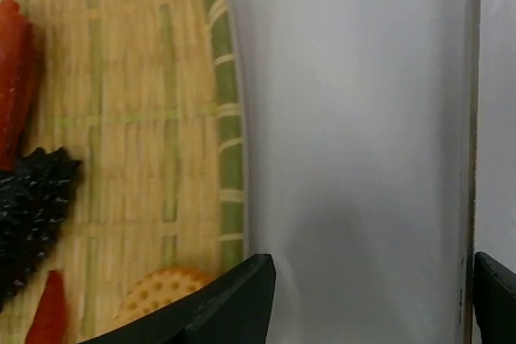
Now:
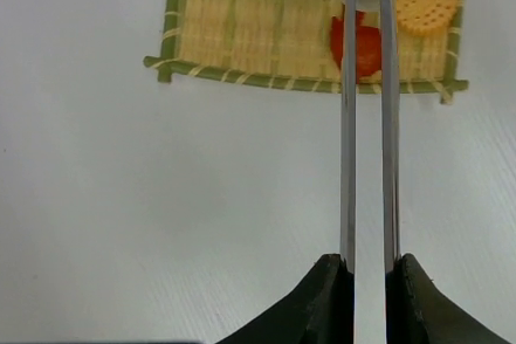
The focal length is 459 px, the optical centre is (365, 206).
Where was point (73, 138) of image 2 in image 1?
out of view
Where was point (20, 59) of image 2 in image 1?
out of view
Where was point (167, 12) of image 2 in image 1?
out of view
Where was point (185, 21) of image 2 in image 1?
out of view
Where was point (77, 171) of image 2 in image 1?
out of view
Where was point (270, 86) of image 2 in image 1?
out of view
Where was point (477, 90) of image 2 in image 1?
out of view
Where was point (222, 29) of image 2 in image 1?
out of view
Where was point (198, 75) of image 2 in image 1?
out of view
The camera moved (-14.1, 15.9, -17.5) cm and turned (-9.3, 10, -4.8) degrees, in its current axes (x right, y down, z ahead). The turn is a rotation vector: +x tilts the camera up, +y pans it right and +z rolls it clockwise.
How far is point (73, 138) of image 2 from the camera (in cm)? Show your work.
Same point in image 1: out of view, so can't triangulate
Estimated depth: about 34.4 cm
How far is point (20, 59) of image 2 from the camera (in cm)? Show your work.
Same point in image 1: out of view, so can't triangulate
Estimated depth: about 34.0 cm
